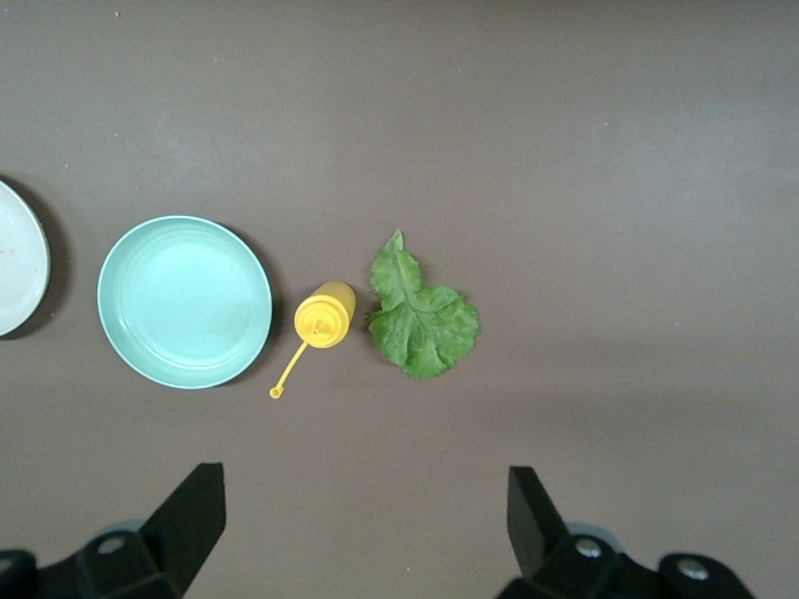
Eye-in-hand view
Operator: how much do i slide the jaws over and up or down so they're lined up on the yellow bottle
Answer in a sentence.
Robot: Shift 54 mm left and 17 mm up.
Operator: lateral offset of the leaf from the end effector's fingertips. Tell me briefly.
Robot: 42 mm right, more or less.
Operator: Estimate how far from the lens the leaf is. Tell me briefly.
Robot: 554 mm from the camera.
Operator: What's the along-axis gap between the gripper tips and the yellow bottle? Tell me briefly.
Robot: Roughly 251 mm ahead of the tips.
